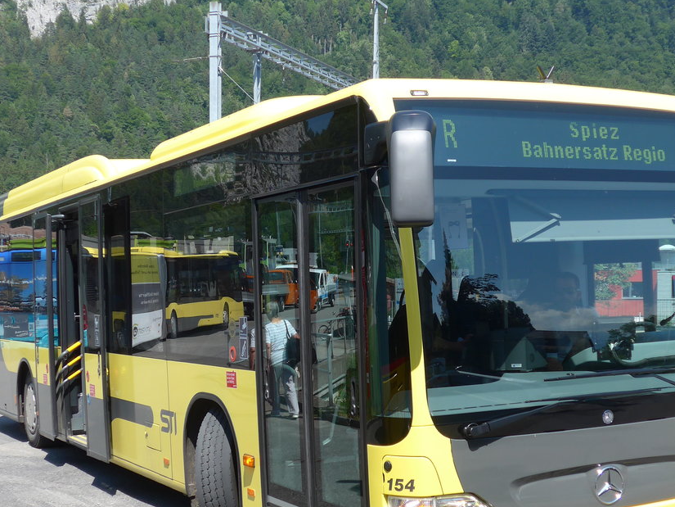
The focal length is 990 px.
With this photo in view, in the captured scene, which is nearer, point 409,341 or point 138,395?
point 409,341

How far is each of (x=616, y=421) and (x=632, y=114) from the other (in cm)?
186

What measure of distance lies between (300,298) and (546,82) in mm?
2137

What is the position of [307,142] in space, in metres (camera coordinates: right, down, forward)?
(-0.18, -0.67, 6.03)

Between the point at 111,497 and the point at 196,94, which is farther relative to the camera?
the point at 196,94

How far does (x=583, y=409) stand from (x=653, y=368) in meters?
0.56

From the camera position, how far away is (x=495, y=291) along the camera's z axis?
529 cm

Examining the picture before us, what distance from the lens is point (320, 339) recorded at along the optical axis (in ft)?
19.1

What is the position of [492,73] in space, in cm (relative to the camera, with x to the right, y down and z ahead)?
(1189, -1375, 7580)

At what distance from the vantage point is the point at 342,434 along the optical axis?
5571 millimetres

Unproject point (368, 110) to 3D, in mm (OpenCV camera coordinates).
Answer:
(169, -769, 5376)

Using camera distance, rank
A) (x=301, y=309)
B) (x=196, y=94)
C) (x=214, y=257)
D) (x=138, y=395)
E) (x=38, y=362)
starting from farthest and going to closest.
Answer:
(x=196, y=94)
(x=38, y=362)
(x=138, y=395)
(x=214, y=257)
(x=301, y=309)

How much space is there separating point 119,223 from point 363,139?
4.22 meters

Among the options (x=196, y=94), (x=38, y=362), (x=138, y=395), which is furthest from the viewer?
(x=196, y=94)

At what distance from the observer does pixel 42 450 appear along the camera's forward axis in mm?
12223

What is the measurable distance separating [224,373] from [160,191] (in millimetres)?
1923

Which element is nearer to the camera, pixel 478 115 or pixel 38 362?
pixel 478 115

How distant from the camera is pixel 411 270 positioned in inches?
202

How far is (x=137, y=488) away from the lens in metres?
9.66

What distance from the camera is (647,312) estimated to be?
5.63m

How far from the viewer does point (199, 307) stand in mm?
7415

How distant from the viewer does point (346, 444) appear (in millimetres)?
5526

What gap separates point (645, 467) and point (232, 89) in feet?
173
